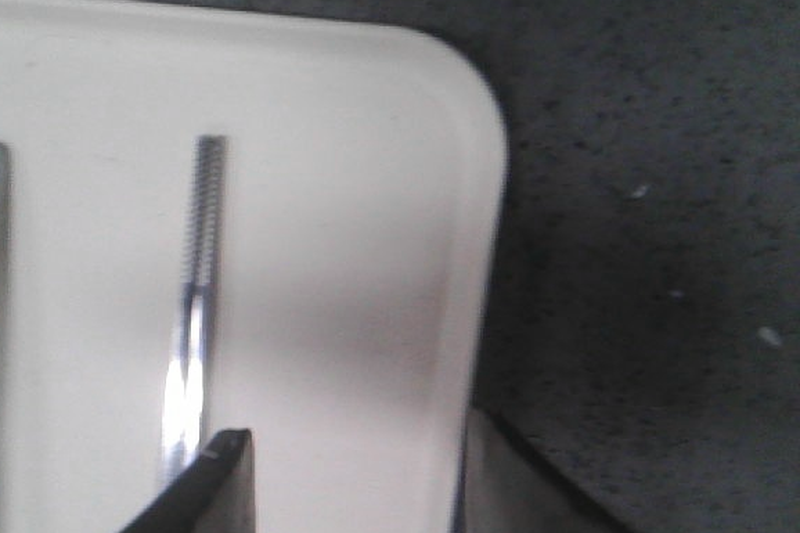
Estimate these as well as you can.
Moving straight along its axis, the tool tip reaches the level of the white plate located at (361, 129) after 9.3 cm.
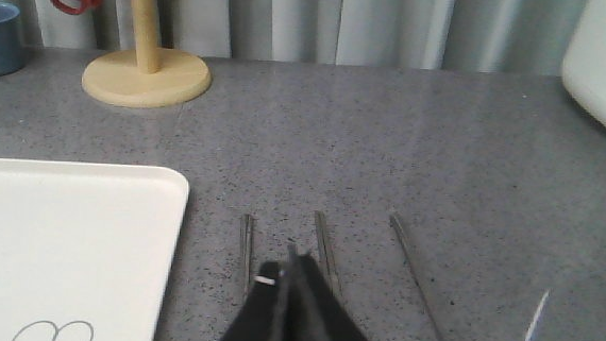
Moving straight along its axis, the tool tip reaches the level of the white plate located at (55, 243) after 24.7 cm.
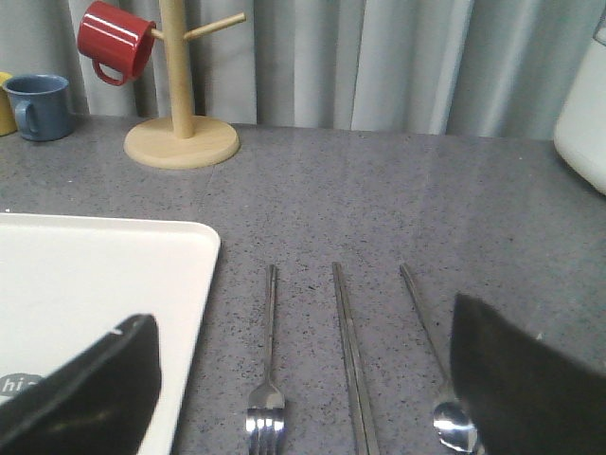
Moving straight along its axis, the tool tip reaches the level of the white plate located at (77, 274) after 26.5 cm.
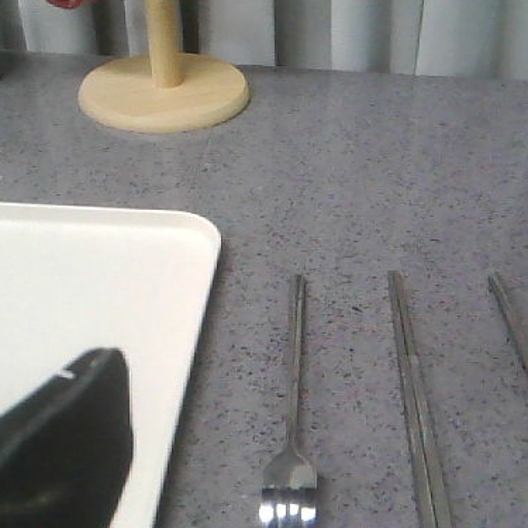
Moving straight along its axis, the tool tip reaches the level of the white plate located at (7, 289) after 26.5 cm.
